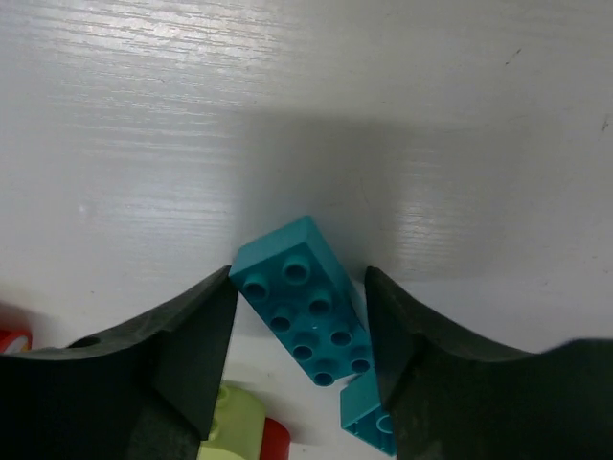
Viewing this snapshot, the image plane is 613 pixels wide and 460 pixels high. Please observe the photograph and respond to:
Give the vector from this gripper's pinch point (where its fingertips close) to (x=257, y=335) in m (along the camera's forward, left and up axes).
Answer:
(0.017, 0.020, -0.029)

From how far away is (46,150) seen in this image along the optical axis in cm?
12.8

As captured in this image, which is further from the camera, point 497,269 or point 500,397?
point 497,269

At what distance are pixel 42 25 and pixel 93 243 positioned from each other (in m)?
0.076

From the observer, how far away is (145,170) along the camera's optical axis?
0.428 feet

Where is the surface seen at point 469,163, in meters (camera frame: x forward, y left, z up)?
(0.125, -0.052, 0.021)

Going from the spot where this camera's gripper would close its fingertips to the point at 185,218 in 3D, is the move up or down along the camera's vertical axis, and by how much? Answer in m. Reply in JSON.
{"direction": "up", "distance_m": 0.023}

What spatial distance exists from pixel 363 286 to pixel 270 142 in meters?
0.067

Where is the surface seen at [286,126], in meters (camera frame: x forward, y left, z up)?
(0.121, 0.009, 0.033)

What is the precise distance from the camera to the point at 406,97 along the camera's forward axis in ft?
0.379

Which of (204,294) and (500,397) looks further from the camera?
(204,294)

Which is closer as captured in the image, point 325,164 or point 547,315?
point 325,164

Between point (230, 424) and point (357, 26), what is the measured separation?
166mm

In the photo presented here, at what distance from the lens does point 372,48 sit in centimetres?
10.9

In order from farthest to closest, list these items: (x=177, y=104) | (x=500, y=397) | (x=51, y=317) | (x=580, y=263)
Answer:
(x=51, y=317)
(x=580, y=263)
(x=177, y=104)
(x=500, y=397)

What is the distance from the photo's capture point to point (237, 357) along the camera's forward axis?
17.4 centimetres

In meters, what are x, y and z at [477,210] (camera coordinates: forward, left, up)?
(0.133, -0.058, 0.006)

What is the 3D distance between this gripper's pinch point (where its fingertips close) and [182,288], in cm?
5.0

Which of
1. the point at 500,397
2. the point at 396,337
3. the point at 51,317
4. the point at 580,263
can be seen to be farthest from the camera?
the point at 51,317

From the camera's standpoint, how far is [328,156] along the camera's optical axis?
0.126m

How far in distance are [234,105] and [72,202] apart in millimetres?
73

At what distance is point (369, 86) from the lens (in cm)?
11.4

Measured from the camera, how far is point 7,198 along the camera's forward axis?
0.138 m

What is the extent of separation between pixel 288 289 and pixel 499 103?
9.0cm

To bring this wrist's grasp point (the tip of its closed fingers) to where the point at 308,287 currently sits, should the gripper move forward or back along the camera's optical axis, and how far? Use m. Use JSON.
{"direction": "back", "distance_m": 0.022}

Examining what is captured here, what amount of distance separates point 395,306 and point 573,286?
93mm

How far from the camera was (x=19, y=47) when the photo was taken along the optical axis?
0.113m
